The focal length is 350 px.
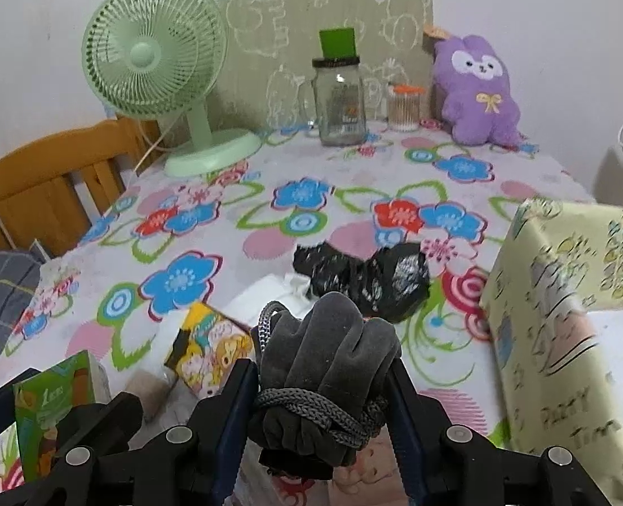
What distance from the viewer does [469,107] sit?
466 mm

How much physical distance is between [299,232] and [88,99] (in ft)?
2.09

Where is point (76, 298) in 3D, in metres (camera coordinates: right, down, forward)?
(-0.257, 0.045, 0.315)

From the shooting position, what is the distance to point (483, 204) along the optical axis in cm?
35.1

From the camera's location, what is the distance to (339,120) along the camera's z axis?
495 millimetres

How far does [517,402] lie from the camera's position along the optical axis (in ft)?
0.47

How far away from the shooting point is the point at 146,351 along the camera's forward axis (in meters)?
0.25

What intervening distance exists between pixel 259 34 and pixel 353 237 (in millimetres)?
463

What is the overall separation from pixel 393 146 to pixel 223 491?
1.683ft

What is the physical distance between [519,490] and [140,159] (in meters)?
0.76

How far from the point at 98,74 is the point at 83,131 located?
307 mm

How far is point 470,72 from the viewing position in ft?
1.51

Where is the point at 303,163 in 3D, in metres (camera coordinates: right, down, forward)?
(-0.012, -0.129, 0.488)

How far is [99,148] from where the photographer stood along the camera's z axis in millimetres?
643

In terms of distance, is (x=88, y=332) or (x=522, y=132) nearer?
(x=88, y=332)

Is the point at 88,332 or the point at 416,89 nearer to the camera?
the point at 88,332

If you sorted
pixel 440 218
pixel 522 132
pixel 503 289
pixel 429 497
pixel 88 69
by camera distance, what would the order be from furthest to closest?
pixel 522 132, pixel 88 69, pixel 440 218, pixel 503 289, pixel 429 497

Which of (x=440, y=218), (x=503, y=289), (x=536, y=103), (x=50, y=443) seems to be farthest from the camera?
(x=536, y=103)

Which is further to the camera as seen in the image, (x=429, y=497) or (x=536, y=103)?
(x=536, y=103)

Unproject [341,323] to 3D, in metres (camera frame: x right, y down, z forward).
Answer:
(0.010, 0.023, 0.112)

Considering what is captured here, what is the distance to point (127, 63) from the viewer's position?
1.192ft

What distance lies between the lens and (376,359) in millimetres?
100

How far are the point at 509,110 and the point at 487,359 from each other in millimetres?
444
